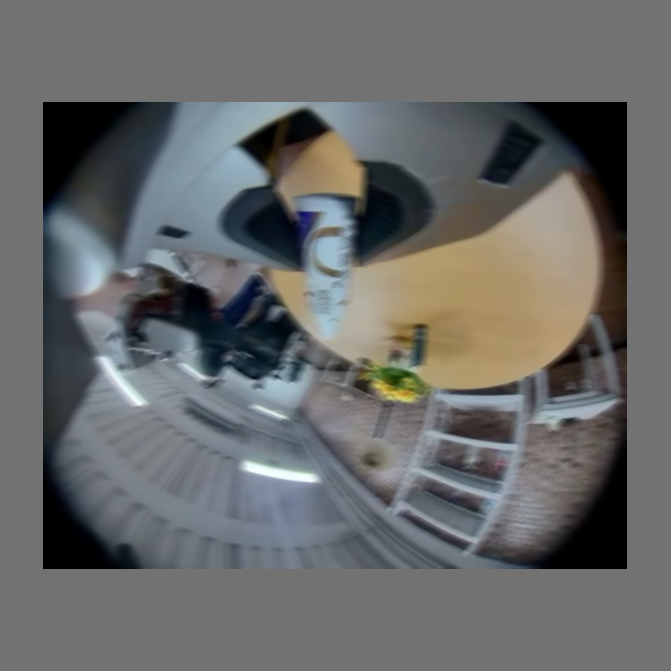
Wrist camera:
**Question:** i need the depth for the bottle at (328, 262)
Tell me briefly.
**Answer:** Depth: 3.2 inches.

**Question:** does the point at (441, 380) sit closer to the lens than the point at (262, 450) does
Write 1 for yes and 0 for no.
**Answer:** 1

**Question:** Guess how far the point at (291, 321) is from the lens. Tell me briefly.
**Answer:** 50.3 inches from the camera.

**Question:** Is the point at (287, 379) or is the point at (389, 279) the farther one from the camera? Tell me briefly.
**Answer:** That would be the point at (287, 379).

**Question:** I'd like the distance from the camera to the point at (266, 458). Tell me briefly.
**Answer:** Somewhere near 83.3 inches.

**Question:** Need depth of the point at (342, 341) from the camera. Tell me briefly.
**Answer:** Roughly 25.2 inches from the viewpoint.

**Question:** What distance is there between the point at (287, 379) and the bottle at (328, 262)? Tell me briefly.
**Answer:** The distance is about 219.3 inches.

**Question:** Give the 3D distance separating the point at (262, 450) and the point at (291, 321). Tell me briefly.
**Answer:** ~141.5 inches

